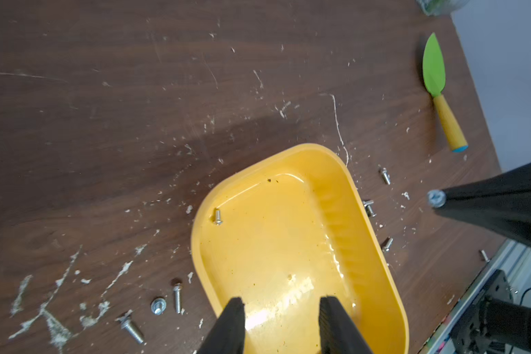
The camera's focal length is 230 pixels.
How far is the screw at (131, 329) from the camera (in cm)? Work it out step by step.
True size: about 2.5 cm
Edges: (123, 319), (142, 343)
Size in pixels = sqrt((142 - 123)^2 + (343 - 319)^2) = 31 px
Depth = focal length * true size / size in pixels = 230 * 2.5 / 31 = 18.5 cm
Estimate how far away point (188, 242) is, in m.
0.221
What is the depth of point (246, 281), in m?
0.240
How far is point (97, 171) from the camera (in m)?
0.197
